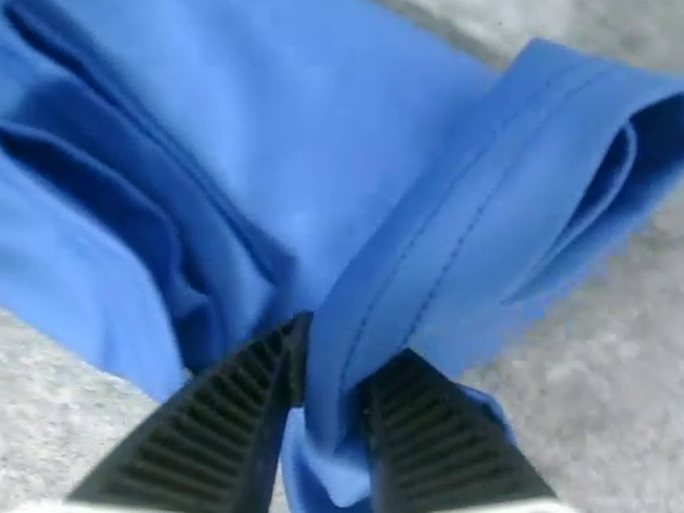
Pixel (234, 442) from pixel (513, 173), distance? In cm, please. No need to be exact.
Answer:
7 centimeters
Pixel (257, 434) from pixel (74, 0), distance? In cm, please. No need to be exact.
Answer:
12 centimeters
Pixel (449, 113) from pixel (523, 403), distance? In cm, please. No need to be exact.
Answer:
12 centimeters
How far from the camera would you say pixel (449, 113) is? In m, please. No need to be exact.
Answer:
0.15 meters
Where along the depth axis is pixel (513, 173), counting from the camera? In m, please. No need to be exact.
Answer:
0.11 meters
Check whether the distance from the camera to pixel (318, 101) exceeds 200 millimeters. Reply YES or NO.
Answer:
NO
